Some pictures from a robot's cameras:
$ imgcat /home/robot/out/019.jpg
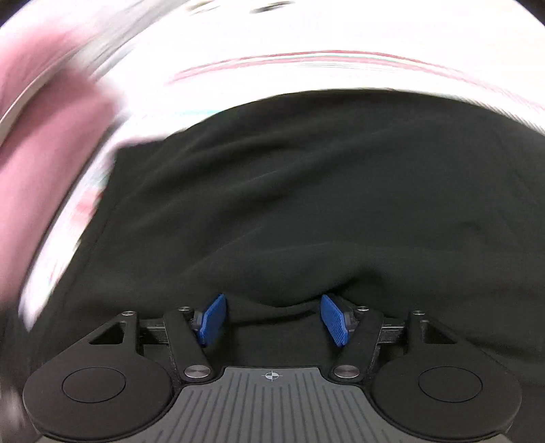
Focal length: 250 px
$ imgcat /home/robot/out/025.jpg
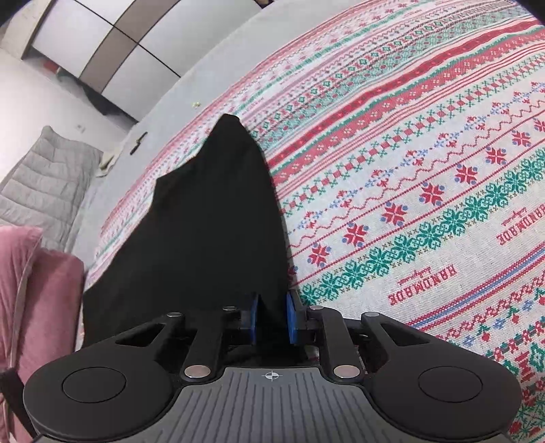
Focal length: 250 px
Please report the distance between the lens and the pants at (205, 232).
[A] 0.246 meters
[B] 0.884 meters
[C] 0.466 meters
[A]
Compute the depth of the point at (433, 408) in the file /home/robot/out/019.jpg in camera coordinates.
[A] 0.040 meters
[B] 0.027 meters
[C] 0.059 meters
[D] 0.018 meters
[A]
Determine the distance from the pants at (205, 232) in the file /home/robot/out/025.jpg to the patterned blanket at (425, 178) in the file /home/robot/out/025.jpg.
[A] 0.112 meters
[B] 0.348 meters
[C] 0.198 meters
[C]
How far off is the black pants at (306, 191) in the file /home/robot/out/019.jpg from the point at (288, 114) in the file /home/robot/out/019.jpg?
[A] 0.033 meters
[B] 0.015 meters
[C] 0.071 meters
[C]
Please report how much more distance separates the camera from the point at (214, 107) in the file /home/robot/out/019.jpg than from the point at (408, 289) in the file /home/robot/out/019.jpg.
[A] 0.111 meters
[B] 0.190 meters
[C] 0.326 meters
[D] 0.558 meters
[B]
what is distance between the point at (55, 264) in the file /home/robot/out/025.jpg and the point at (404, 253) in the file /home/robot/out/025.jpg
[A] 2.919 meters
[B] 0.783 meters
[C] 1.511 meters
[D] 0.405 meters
[B]
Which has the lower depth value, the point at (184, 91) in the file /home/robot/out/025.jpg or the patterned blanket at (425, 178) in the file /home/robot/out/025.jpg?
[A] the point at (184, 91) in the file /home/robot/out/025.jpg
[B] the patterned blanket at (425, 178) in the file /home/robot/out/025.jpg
[B]
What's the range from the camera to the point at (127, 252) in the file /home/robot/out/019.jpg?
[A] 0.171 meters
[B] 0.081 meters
[A]
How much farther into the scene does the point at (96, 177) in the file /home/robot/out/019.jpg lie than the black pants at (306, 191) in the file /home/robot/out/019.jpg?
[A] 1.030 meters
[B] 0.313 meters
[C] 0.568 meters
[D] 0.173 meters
[D]
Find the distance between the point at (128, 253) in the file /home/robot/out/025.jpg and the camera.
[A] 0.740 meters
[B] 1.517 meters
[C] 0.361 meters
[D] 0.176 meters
[C]
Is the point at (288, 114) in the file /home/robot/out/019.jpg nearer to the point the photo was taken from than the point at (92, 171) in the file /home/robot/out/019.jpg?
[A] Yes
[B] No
[A]
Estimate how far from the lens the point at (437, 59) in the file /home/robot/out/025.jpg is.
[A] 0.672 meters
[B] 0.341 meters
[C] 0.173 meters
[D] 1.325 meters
[C]
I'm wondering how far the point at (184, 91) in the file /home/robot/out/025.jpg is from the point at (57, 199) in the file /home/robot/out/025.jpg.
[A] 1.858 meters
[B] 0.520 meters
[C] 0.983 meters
[C]
